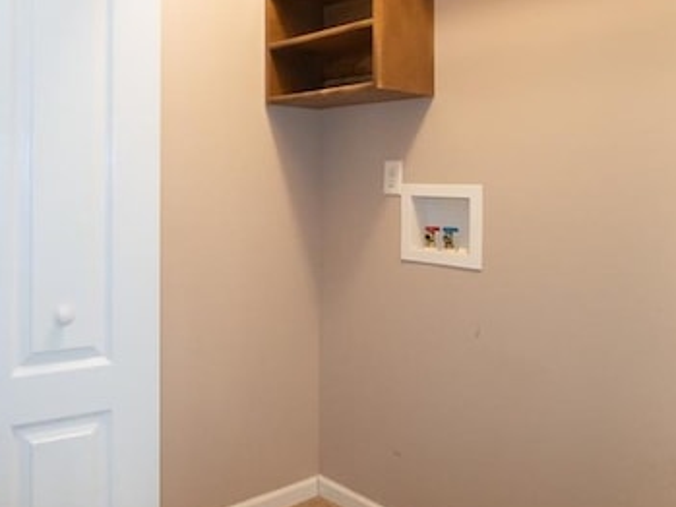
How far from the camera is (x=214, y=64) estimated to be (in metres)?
2.21

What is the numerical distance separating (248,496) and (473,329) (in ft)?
3.33

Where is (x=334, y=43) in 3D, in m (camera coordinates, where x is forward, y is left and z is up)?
(2.25, 0.02, 0.71)

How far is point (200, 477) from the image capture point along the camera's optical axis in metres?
2.28

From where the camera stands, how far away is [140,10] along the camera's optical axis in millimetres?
1481

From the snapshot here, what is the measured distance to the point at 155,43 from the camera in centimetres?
151

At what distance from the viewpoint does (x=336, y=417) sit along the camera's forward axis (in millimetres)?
2570

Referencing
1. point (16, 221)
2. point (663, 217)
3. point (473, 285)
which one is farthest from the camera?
point (473, 285)

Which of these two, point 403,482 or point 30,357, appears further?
point 403,482

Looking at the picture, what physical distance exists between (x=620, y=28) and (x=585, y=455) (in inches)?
44.0

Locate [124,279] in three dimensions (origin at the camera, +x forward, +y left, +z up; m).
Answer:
(1.49, 0.49, -0.06)

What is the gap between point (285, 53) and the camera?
2369 millimetres

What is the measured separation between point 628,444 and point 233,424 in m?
1.22

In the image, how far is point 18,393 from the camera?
133 cm

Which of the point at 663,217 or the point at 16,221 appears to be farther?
the point at 663,217

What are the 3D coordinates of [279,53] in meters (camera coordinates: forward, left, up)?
(2.36, 0.21, 0.72)

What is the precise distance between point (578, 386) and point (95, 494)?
1285mm

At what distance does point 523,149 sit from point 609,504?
97 centimetres

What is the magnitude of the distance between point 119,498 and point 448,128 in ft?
4.73

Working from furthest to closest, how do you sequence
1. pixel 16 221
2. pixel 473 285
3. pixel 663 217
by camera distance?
1. pixel 473 285
2. pixel 663 217
3. pixel 16 221

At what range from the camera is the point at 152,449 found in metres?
1.55

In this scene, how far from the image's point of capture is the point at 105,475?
58.1 inches

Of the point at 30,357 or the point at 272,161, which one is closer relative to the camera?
the point at 30,357
